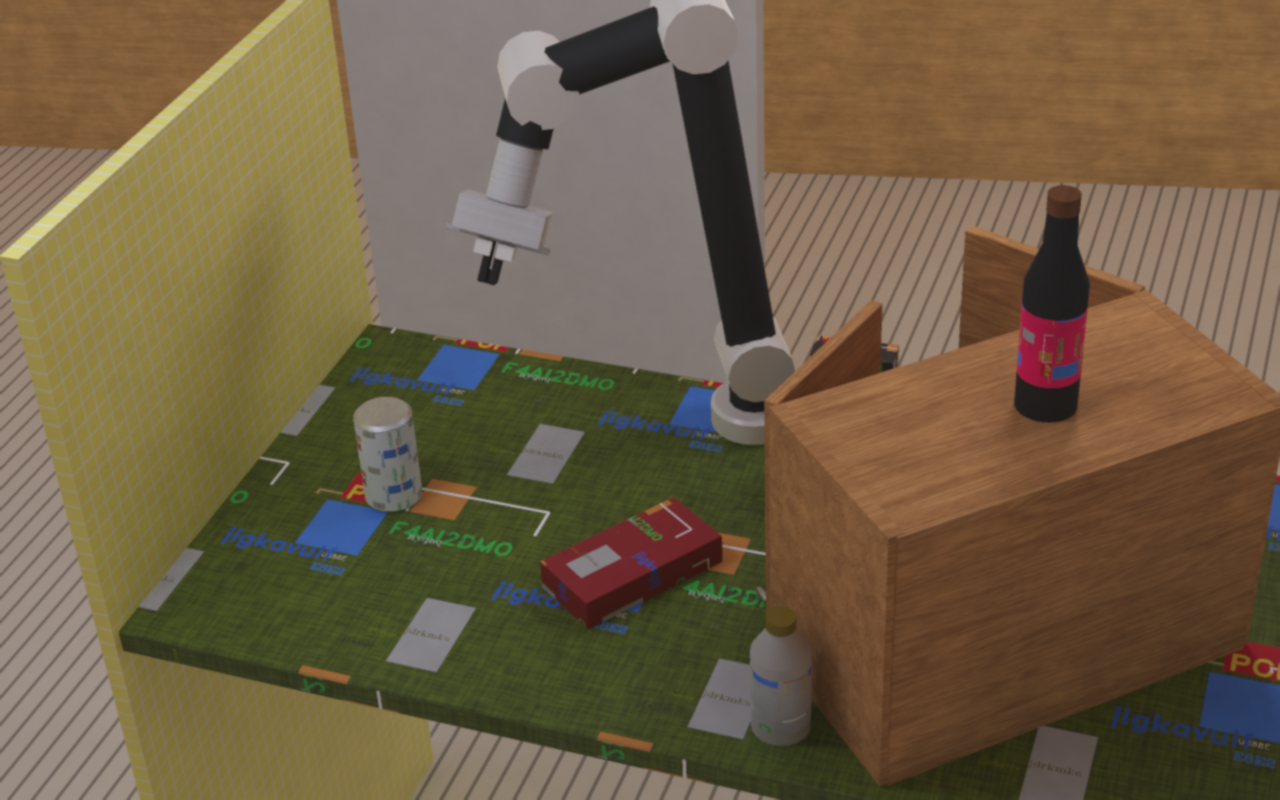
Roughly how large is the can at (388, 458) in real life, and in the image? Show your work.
Real size ~ 13.4 cm
Edges: (380, 397), (395, 511)
Size in the image = sqrt((395 - 380)**2 + (511 - 397)**2) = 115 px
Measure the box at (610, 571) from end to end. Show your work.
Real size ~ 18.8 cm
Edges: (556, 599), (706, 524)
Size in the image = sqrt((706 - 556)**2 + (599 - 524)**2) = 168 px
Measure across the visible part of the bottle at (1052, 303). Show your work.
Real size ~ 5.8 cm
Edges: (1022, 301), (1087, 306)
Size in the image = sqrt((1087 - 1022)**2 + (306 - 301)**2) = 65 px
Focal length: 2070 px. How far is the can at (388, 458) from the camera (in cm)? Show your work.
Depth = focal length * real size / size in the image = 2070 * 13.4 / 115 = 241.2 cm
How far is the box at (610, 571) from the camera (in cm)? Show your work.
Depth = focal length * real size / size in the image = 2070 * 18.8 / 168 = 231.6 cm
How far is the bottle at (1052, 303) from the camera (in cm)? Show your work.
Depth = focal length * real size / size in the image = 2070 * 5.8 / 65 = 184.7 cm
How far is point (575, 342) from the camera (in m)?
3.763
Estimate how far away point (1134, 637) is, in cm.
204.7
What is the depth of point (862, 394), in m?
2.002
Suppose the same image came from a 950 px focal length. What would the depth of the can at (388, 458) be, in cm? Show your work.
Depth = focal length * real size / size in the image = 950 * 13.4 / 115 = 110.7 cm
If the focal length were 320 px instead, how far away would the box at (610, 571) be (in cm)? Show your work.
Depth = focal length * real size / size in the image = 320 * 18.8 / 168 = 35.8 cm
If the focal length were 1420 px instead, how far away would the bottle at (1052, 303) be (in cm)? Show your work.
Depth = focal length * real size / size in the image = 1420 * 5.8 / 65 = 126.7 cm
